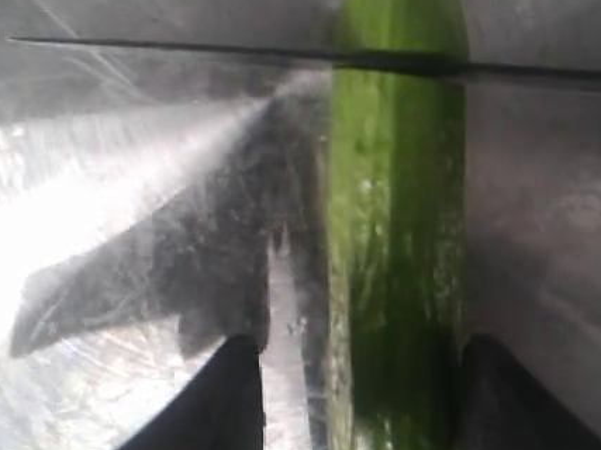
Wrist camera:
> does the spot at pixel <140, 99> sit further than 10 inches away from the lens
nope
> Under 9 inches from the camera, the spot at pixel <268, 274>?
yep
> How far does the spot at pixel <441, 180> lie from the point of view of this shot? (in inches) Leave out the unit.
4.2
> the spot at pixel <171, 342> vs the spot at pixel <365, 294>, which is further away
spot at pixel <171, 342>
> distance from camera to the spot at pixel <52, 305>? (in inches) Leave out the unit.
5.0
